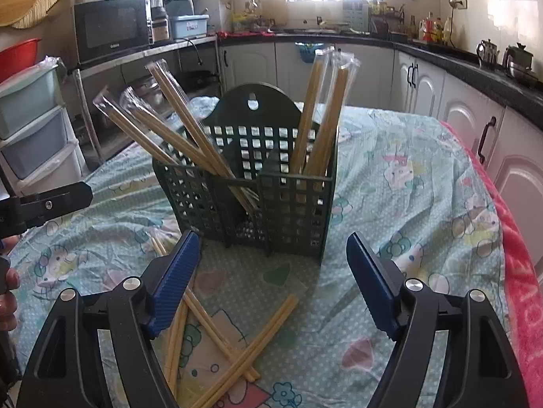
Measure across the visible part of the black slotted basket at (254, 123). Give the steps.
Physical size ≈ 17.5 cm
Edge pixels: (231, 244), (260, 83)
Size in the image = √((260 − 231)² + (244 − 83)²) = 164 px
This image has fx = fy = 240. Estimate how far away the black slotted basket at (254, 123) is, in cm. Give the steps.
Distance from the camera = focal length × physical size / size in the image = 240 × 17.5 / 164 = 25.6 cm
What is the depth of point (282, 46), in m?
1.480
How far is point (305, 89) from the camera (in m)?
1.618
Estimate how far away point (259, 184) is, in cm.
20.0
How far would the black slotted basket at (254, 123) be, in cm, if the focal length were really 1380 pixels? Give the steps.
Distance from the camera = focal length × physical size / size in the image = 1380 × 17.5 / 164 = 147.3 cm
